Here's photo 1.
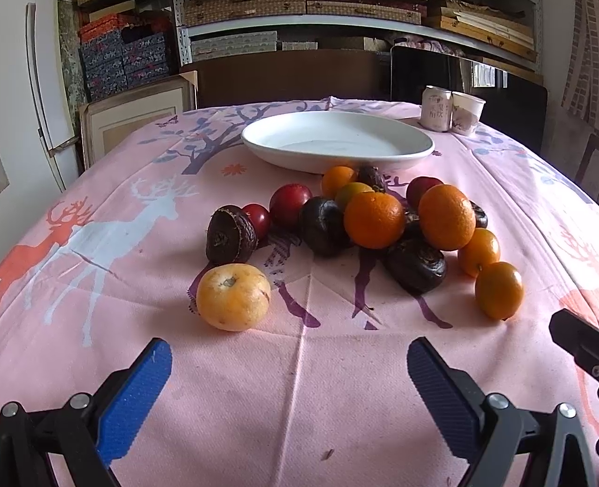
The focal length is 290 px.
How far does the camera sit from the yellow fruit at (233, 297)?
That's 5.9 inches.
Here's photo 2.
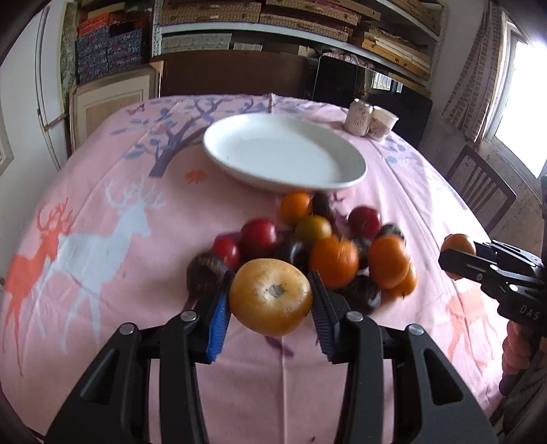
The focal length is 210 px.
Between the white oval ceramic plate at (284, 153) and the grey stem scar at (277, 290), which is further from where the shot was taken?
That's the white oval ceramic plate.
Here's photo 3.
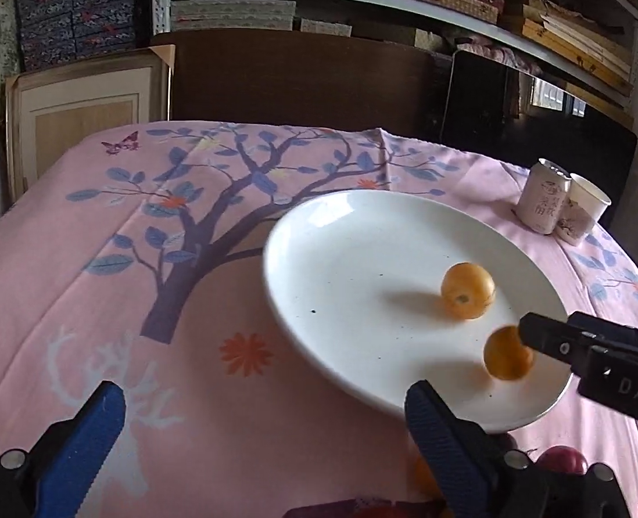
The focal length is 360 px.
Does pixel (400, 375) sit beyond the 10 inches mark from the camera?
nope
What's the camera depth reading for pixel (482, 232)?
The camera is 13.3 inches from pixel (482, 232).
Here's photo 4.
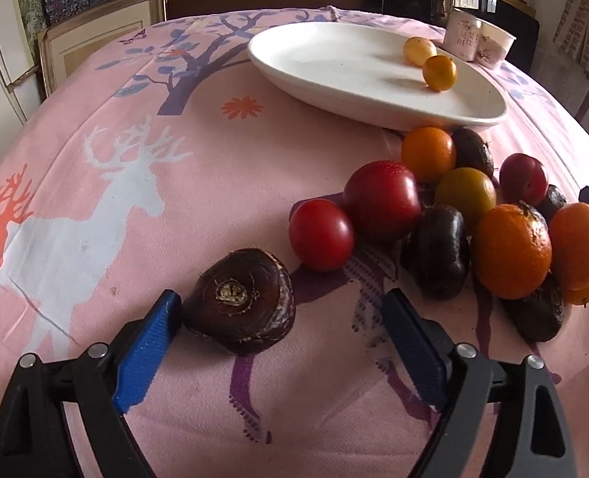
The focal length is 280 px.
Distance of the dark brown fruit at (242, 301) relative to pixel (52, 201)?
approx 6.3 inches
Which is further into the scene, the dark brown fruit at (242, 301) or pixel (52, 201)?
My answer is pixel (52, 201).
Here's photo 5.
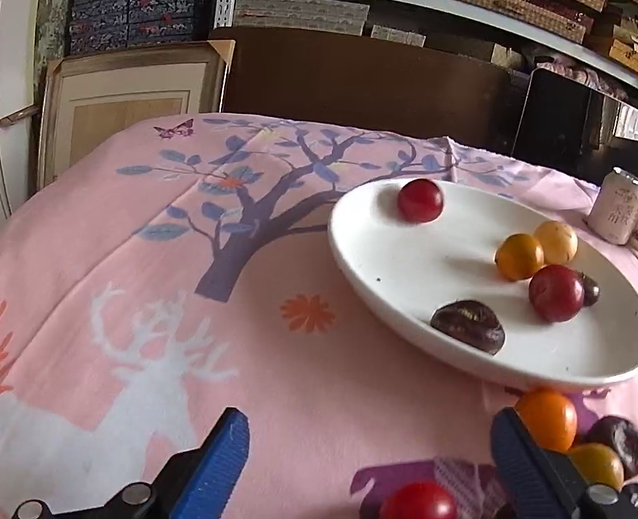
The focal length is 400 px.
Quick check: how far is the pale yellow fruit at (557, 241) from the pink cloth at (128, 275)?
They're about 13.6 inches apart.
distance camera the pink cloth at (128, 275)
9.8 inches, roughly.
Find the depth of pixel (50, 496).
Somewhere near 4.8 inches.
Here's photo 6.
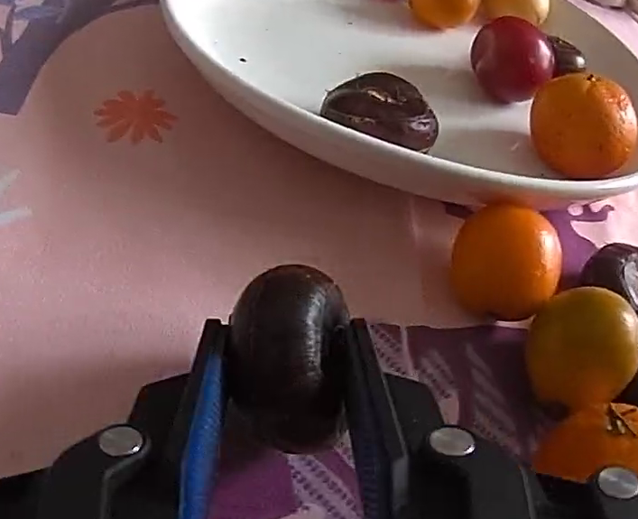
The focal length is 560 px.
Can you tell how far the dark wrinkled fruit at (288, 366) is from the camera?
4.3 inches from the camera.
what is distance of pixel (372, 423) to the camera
3.6 inches.
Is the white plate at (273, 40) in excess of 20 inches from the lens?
nope
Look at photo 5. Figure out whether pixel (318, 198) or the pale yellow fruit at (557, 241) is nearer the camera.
Looks like the pale yellow fruit at (557, 241).
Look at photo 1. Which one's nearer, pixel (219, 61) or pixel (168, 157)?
Going with pixel (168, 157).
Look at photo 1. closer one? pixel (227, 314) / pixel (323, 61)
Pixel (227, 314), I think.
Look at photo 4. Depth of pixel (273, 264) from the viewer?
I'd say 4.1 inches.
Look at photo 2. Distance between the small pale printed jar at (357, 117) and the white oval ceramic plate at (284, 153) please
I'd say 10.7 inches.
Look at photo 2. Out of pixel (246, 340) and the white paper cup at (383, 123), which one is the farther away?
The white paper cup at (383, 123) sits farther back.
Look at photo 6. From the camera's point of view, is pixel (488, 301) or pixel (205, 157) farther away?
It's pixel (205, 157).
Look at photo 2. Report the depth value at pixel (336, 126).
Depth: 19.7 inches.
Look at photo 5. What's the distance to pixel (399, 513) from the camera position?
Its depth is about 4.7 inches.
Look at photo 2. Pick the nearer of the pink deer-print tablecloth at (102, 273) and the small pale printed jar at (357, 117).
That's the pink deer-print tablecloth.
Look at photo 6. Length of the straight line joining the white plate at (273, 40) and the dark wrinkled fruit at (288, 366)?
Best guess: 7.4 inches.
